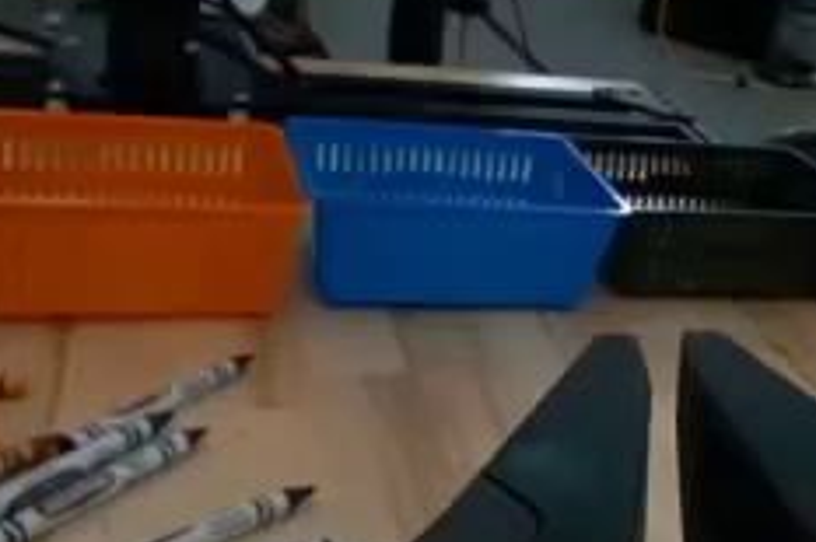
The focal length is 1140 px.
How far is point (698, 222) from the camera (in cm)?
56.1
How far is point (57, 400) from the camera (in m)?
0.416
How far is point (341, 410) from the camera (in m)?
0.440
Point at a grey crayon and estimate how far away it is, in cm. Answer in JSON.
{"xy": [274, 505], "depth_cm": 37.2}
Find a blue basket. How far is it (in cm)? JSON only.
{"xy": [471, 215], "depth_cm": 51.5}
